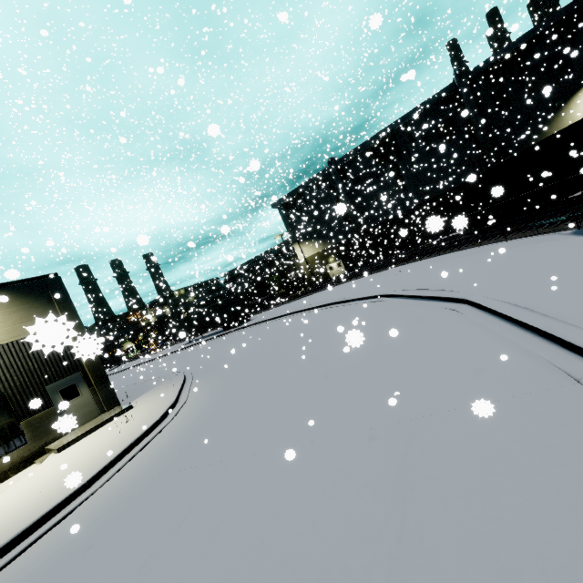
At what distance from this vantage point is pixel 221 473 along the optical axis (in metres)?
5.87

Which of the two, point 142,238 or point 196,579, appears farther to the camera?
point 196,579

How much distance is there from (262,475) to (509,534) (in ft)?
12.2

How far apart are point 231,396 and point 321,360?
11.4ft

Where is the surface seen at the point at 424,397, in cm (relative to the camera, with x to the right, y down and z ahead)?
(250, 199, 546)

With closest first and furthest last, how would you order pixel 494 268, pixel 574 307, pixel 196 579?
pixel 196 579, pixel 574 307, pixel 494 268

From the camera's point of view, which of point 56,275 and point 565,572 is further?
point 56,275

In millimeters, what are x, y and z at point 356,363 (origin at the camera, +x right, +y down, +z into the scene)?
(1911, 2099, 8555)

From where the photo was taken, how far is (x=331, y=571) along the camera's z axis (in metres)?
3.10

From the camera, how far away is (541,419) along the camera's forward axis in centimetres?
386

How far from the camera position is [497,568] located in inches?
99.8

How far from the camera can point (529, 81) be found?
30.2m

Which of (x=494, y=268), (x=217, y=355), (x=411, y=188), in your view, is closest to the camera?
(x=494, y=268)

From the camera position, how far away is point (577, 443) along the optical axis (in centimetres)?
335

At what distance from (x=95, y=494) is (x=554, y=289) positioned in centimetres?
1208

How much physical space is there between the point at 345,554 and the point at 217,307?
1317 inches

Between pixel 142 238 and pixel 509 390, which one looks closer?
pixel 142 238

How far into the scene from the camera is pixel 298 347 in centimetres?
1333

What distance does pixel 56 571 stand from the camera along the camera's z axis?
5047 mm

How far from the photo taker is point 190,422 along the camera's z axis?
9.66m

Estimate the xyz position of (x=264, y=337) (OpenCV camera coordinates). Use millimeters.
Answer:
(-1852, 3171, 20094)

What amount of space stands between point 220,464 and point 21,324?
13.6 m

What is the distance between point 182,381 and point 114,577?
1176cm
